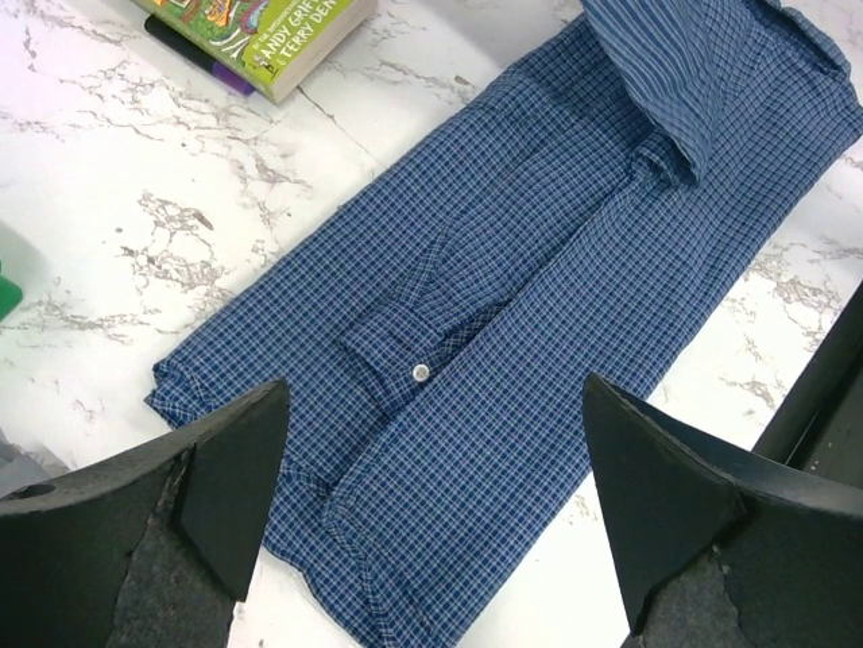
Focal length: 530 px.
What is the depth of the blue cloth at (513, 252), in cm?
41.0
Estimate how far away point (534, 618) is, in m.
0.361
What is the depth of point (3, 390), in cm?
35.5
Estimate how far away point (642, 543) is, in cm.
10.5
